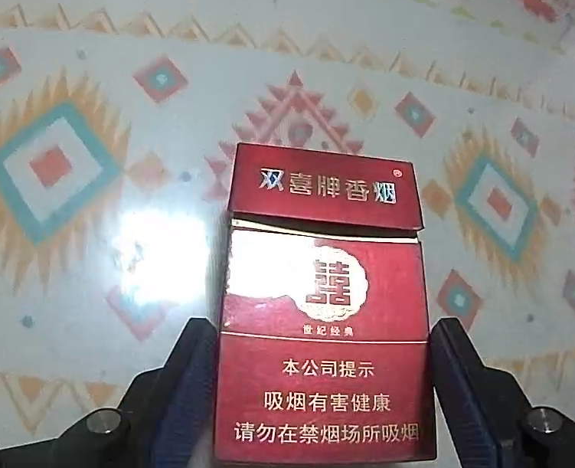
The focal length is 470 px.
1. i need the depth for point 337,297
12 cm
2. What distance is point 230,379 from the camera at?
11 cm
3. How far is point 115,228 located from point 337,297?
8 cm
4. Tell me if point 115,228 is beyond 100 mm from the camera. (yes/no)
yes
